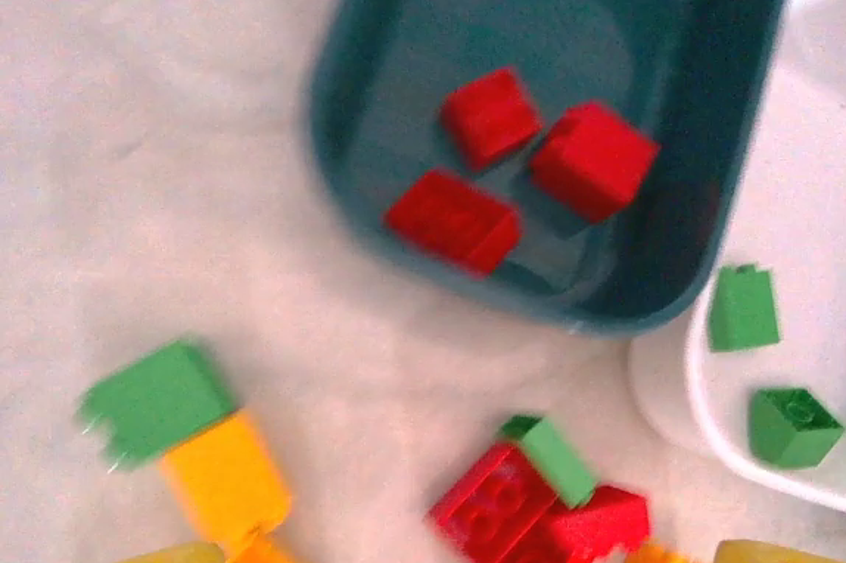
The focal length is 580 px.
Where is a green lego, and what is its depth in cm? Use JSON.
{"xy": [793, 432], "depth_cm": 28.0}
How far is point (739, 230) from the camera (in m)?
0.311
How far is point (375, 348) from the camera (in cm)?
25.5
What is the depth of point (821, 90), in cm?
32.6
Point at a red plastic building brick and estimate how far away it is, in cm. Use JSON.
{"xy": [490, 115], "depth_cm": 25.0}
